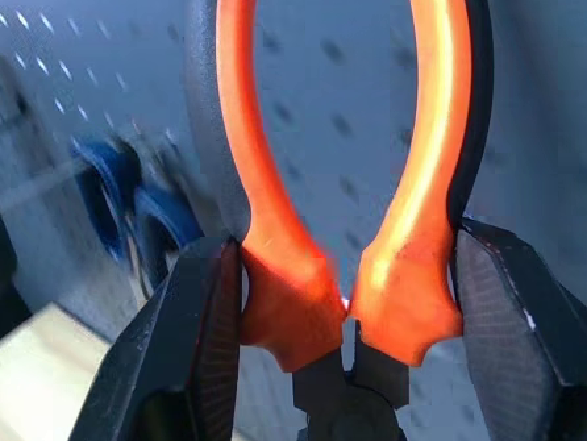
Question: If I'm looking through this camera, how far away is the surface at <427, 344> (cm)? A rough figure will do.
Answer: approx. 9 centimetres

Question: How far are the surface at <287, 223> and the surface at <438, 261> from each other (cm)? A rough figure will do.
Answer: approx. 3 centimetres

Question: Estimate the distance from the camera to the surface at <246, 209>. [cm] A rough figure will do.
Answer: approx. 9 centimetres

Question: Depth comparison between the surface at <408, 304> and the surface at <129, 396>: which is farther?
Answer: the surface at <408, 304>

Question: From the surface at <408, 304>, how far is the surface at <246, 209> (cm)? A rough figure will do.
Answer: approx. 3 centimetres

